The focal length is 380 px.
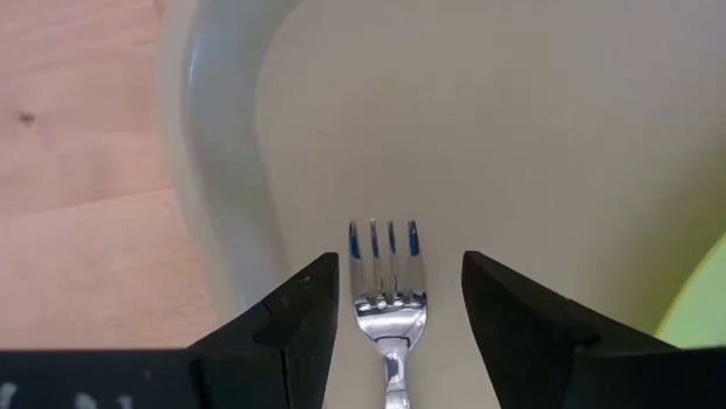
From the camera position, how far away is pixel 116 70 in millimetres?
118

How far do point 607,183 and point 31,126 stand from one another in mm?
192

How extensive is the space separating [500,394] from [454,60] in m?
0.092

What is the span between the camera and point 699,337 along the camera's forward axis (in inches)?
4.67

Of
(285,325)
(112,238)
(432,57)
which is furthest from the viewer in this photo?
(112,238)

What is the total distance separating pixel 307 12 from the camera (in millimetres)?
109

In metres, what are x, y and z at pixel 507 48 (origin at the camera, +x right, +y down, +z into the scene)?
(0.044, -0.047, 0.113)

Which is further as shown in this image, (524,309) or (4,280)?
(4,280)

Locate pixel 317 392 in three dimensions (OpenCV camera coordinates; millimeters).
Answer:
(-10, 41, 81)

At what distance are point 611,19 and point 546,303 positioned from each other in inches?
3.63

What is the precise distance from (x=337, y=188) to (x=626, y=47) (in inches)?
3.88

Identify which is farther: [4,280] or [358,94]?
[4,280]

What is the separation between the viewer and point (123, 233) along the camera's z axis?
134 mm

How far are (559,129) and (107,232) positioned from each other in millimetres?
159

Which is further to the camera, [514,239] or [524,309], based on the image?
[514,239]

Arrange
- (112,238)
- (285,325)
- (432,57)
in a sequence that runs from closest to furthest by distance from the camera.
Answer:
(285,325), (432,57), (112,238)

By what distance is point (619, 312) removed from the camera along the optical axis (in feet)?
0.444

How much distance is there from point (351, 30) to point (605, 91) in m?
0.081

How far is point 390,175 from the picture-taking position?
0.410 feet

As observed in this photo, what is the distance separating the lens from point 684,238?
12.6 centimetres

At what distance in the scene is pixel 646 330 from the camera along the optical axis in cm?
13.6

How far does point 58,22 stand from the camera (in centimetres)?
11.5

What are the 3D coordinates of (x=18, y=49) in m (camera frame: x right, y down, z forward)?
(-0.107, -0.048, 0.117)
